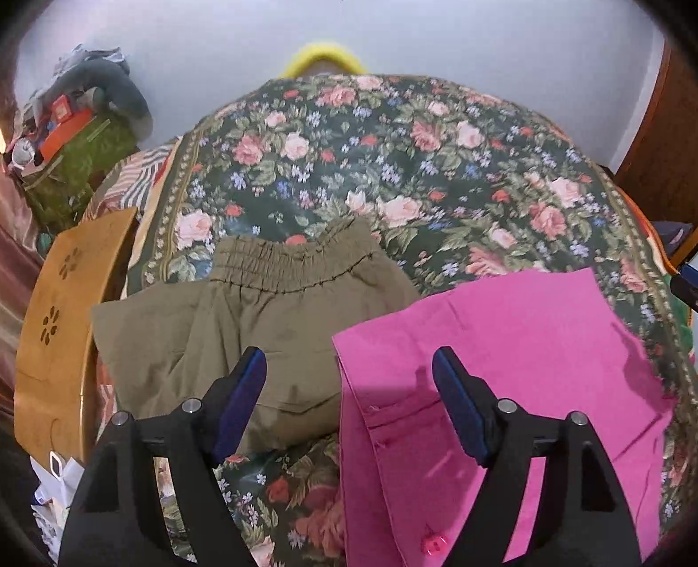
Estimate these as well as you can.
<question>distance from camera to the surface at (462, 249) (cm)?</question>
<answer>Approximately 22.3 cm</answer>
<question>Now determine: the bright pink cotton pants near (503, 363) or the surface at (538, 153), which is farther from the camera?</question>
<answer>The surface at (538, 153)</answer>
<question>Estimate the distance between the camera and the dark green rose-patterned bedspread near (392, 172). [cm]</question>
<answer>Approximately 34.5 cm</answer>
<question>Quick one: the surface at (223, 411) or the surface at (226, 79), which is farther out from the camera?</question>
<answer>The surface at (226, 79)</answer>
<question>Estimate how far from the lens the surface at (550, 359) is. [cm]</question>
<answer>Approximately 14.5 cm</answer>
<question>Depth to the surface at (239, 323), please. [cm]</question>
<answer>Approximately 24.2 cm</answer>
